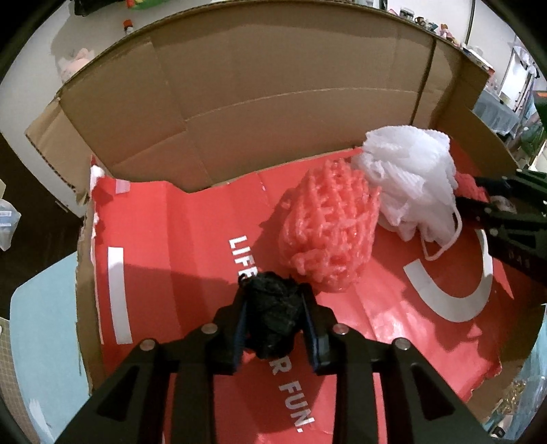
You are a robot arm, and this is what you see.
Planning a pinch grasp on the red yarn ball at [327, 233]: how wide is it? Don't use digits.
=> five centimetres
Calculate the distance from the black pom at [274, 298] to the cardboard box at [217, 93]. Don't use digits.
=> twelve centimetres
